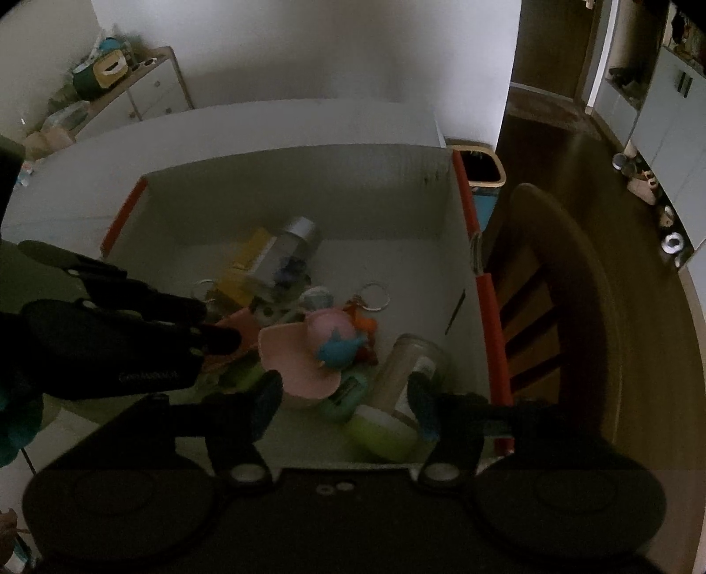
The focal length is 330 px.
Which is further into the scene, the spot at pixel (x=276, y=320) or the spot at pixel (x=491, y=432)? Reply in plain English.

The spot at pixel (x=276, y=320), it's more distant.

How much further from the lens than the spot at pixel (x=377, y=432) is the spot at pixel (x=520, y=128)? Reply in plain English.

153.8 centimeters farther.

Between the spot at pixel (x=522, y=209) and the spot at pixel (x=446, y=349), which is nearer the lens? Reply in plain English.

The spot at pixel (x=446, y=349) is closer.

Can you tell how far the spot at pixel (x=323, y=360) is from the camera? Reply in plain English.

Approximately 22.0 centimeters.

What is the Euclidean distance between the spot at pixel (x=522, y=209) and the spot at pixel (x=491, y=432)? Reply in plain English.

Roughly 34.6 centimeters in a straight line.

